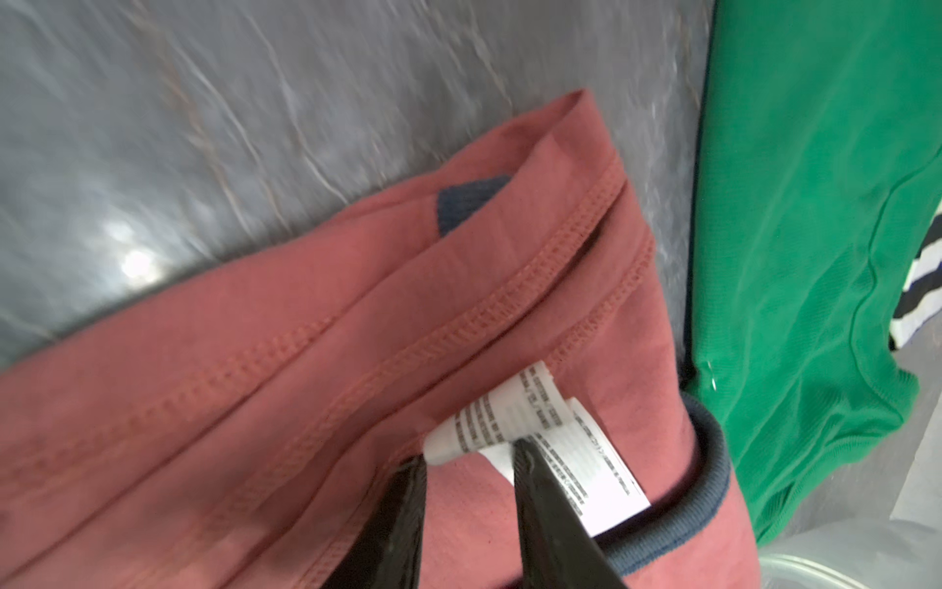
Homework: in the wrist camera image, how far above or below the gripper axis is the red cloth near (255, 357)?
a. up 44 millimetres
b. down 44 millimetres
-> a.
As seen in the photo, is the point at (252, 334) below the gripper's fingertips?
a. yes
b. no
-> b.
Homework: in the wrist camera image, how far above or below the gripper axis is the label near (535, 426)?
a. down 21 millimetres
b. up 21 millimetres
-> b.
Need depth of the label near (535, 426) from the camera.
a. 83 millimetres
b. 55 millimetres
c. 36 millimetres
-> a.
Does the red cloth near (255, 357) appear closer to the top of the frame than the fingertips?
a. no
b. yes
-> b.
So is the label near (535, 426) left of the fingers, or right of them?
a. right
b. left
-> a.
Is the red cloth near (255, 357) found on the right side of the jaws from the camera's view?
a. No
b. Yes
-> a.
